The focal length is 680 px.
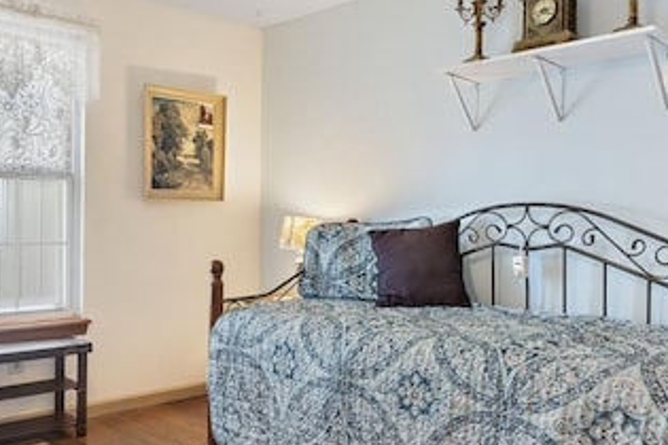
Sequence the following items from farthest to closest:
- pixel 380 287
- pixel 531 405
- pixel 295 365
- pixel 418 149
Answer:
pixel 418 149, pixel 380 287, pixel 295 365, pixel 531 405

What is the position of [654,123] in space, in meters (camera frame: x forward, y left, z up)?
(2.99, -1.31, 0.41)

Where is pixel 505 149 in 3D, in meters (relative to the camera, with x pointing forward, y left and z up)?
(3.46, -0.83, 0.36)

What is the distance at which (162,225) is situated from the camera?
409 cm

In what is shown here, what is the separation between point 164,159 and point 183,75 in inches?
22.3

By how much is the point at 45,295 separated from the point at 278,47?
7.26 feet

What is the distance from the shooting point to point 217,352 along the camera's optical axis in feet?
10.0

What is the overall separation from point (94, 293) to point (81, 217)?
1.46 ft

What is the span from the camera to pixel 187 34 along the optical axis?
4204 millimetres

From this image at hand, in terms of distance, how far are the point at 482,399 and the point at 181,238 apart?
2.51m

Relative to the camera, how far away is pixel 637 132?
3.04m

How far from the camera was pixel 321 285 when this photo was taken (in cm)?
352

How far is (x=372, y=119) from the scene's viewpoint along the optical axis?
3997 millimetres

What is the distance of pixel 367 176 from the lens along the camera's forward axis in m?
4.00

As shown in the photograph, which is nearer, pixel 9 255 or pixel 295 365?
pixel 295 365

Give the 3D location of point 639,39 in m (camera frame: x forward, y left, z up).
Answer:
(2.77, -1.16, 0.71)

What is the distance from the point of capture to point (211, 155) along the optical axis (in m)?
4.33

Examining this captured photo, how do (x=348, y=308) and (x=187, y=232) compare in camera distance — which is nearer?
(x=348, y=308)

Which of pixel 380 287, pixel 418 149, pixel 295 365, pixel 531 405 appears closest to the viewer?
pixel 531 405

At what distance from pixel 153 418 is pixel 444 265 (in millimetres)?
1877

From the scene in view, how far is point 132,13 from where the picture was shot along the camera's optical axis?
390 centimetres

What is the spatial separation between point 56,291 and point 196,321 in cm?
94

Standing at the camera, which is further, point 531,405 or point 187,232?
point 187,232
